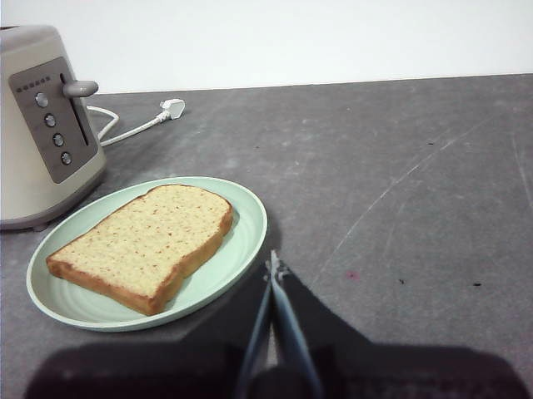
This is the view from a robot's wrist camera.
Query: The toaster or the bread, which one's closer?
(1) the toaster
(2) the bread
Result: 2
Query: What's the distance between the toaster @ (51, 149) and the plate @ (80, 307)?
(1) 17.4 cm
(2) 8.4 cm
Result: 1
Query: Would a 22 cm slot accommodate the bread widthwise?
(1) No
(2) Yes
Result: 2
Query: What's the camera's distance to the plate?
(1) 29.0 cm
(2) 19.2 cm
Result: 1
